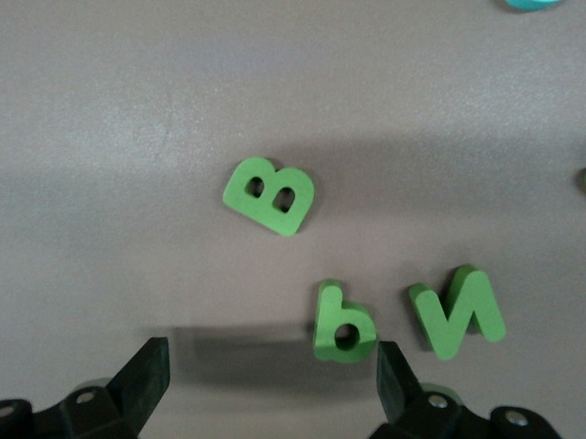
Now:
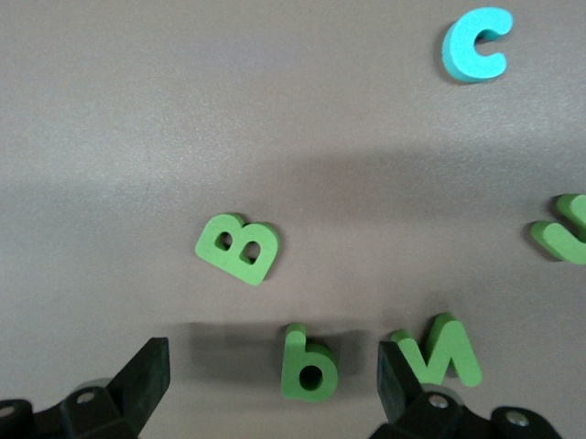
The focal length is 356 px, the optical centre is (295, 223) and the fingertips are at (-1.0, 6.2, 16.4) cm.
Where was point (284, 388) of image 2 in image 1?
[317, 348]
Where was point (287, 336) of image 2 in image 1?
[322, 291]
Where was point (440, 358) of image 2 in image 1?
[462, 312]
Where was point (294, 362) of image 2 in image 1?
[329, 320]
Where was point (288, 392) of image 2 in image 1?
[322, 353]
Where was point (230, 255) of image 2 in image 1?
[261, 203]
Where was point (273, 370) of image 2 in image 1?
[305, 333]
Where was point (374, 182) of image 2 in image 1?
[418, 125]
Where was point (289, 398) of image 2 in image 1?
[323, 359]
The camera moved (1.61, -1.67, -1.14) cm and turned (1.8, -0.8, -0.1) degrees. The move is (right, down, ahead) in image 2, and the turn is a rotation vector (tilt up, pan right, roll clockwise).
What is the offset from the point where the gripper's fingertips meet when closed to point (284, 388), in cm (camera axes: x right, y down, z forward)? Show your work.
Same point in image 1: (317, 348)
Lens distortion: small
Corrected for the turn = (317, 348) rotated by (-1.8, 0.8, 0.1) degrees = (322, 361)
Shift in x = 322 − 284 = 38 px
Pixels from centre = 322 − 295 = 27 px
Depth = (focal length × move right − pixels from centre × move ahead) ÷ shift = (356 × 1.61 − 27 × (-1.14)) ÷ 38 = (573.16 − (-30.78)) ÷ 38 = 603.94 ÷ 38 = 15.9 cm
Right of the camera = (x − centre x) × depth ÷ focal length = (284 − 295) × 15.9 ÷ 356 = -0.5 cm
Down from the camera = (y − centre y) × depth ÷ focal length = (388 − 223) × 15.9 ÷ 356 = 7.4 cm
From the fingertips = (right, down, depth) − fingertips = (-0.5, 7.4, 15.9) − (-1.0, 6.2, 16.4) = (0.5, 1.2, -0.5) cm
Between the fingers? maybe
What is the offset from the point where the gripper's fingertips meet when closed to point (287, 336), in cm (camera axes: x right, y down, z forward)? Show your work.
Same point in image 1: (322, 291)
Lens distortion: small
Corrected for the turn = (322, 291) rotated by (-1.8, 0.8, 0.1) degrees = (327, 303)
Shift in x = 327 − 287 = 40 px
Pixels from centre = 327 − 295 = 32 px
Depth = (focal length × move right − pixels from centre × move ahead) ÷ shift = (356 × 1.61 − 32 × (-1.14)) ÷ 40 = (573.16 − (-36.48)) ÷ 40 = 609.64 ÷ 40 = 15.2 cm
Right of the camera = (x − centre x) × depth ÷ focal length = (287 − 295) × 15.2 ÷ 356 = -0.3 cm
Down from the camera = (y − centre y) × depth ÷ focal length = (336 − 223) × 15.2 ÷ 356 = 4.8 cm
From the fingertips = (right, down, depth) − fingertips = (-0.3, 4.8, 15.2) − (-1.0, 6.2, 16.4) = (0.7, -1.4, -1.2) cm
Between the fingers? maybe
